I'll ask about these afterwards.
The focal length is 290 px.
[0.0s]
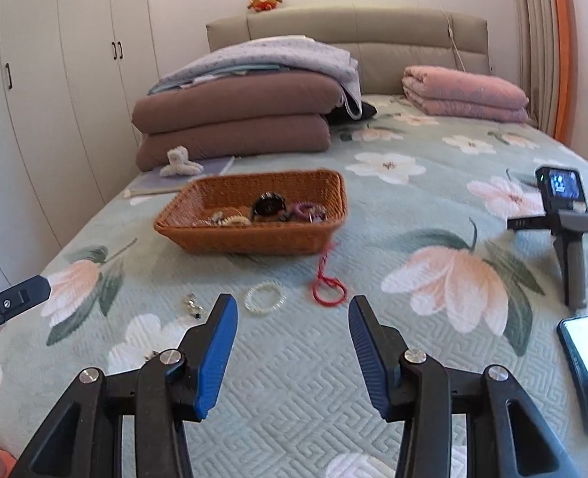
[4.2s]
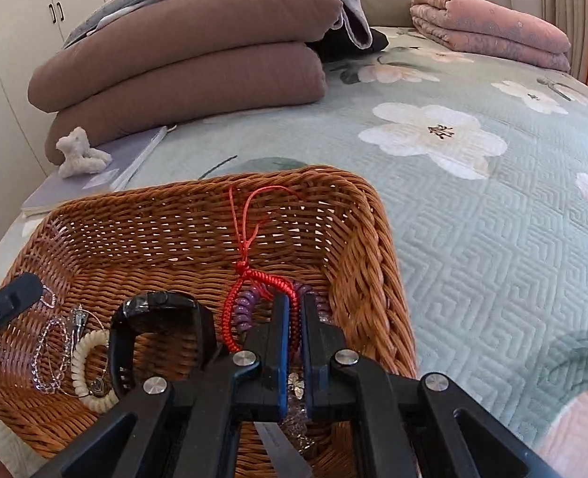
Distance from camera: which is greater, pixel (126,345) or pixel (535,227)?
pixel (535,227)
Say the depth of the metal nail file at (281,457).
4.3 inches
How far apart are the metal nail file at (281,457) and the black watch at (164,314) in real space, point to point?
3.6 inches
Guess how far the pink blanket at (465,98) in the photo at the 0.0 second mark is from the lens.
41.5 inches
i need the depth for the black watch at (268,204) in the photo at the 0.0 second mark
17.7 inches
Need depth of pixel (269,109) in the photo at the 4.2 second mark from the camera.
16.9 inches
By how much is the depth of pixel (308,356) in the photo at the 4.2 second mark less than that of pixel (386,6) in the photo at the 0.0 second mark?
48.4 inches
